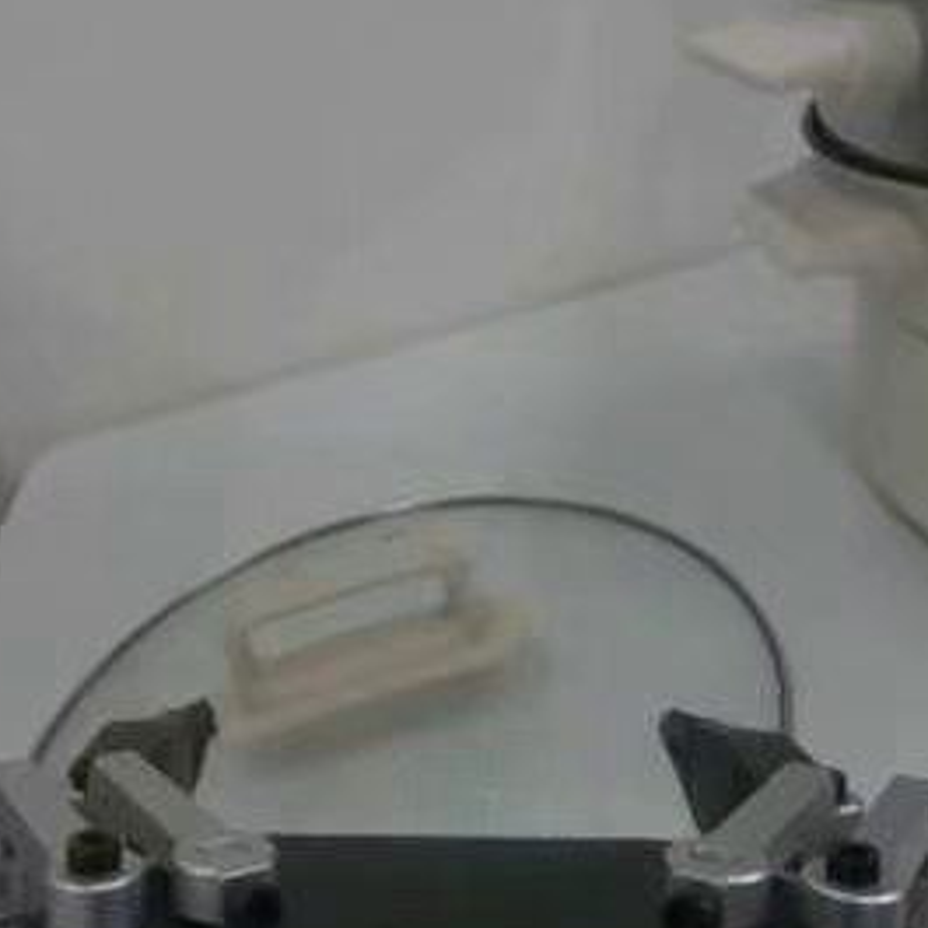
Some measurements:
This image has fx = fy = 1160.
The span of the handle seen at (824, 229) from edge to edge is 0.030 m.
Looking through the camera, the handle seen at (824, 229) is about 0.371 m away.
